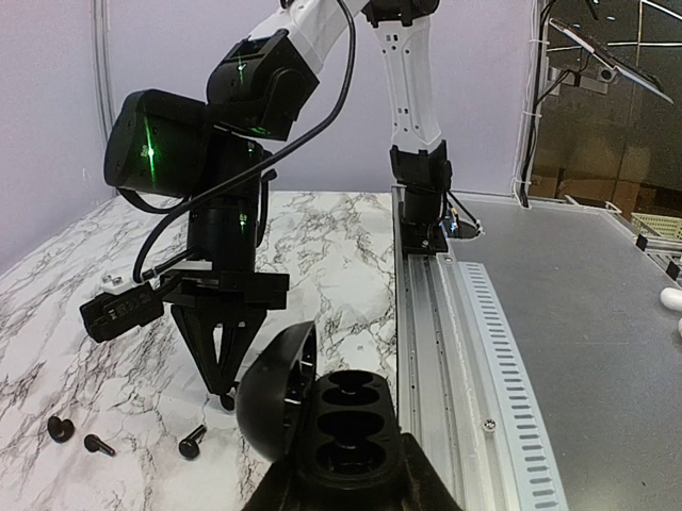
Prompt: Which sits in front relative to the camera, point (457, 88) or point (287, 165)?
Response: point (457, 88)

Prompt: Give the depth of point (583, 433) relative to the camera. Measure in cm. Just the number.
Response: 24.0

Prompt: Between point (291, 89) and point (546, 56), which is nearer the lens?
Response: point (291, 89)

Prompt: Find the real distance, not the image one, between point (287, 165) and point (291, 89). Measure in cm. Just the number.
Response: 55.4

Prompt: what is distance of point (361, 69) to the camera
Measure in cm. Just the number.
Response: 66.9

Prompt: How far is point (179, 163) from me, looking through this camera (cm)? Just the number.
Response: 21.4

